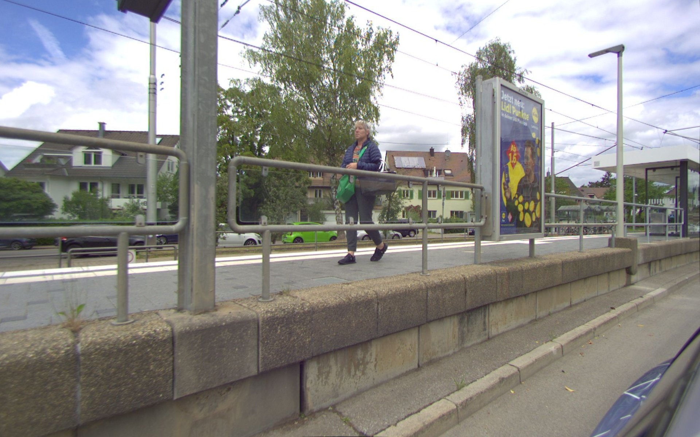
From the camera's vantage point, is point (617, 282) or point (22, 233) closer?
point (22, 233)

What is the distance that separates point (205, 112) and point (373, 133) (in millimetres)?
2756

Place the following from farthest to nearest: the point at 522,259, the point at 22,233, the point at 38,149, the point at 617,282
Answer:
the point at 38,149 → the point at 617,282 → the point at 522,259 → the point at 22,233

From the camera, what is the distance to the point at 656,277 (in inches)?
312

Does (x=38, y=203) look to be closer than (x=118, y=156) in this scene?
Yes

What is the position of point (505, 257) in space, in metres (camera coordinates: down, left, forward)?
(0.55, -2.11, 4.79)

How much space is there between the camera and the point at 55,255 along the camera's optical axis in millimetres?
18304

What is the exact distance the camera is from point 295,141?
1819 centimetres

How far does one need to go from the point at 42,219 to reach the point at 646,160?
121ft

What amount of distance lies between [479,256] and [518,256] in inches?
23.6

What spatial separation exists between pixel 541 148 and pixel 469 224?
1913 mm

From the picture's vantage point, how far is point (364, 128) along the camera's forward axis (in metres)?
4.38

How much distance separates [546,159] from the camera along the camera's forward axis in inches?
199

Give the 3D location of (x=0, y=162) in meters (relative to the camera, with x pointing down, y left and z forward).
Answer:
(-5.55, 38.39, 40.25)

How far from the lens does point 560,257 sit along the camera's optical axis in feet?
16.3

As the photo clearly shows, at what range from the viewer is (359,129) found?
4.36 m

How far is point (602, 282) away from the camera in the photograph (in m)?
6.21

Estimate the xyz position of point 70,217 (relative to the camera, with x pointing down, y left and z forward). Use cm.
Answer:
(23, 2259, 2979)

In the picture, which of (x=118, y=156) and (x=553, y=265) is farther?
(x=118, y=156)

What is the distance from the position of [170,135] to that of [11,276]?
42059 mm

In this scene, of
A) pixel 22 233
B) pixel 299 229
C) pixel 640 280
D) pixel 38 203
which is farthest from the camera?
pixel 38 203

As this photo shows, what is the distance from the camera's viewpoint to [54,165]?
34.9 metres

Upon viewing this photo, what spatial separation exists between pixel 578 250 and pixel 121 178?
129 feet
